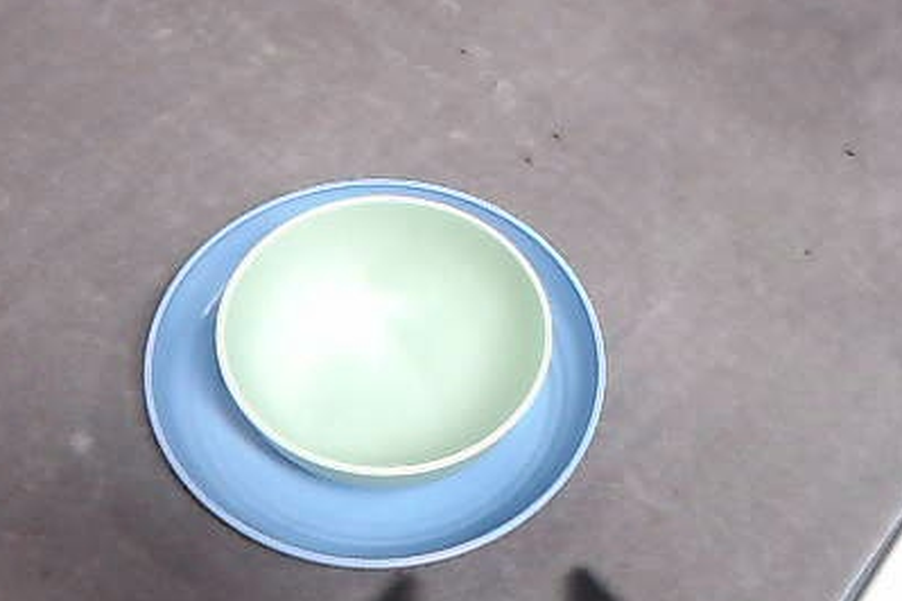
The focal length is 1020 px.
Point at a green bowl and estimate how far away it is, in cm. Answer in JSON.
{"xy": [380, 321], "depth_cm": 48.0}
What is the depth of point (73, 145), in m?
0.534
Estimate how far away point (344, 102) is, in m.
0.565
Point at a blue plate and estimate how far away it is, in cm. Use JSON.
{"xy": [315, 518], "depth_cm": 42.9}
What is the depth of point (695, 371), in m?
0.490
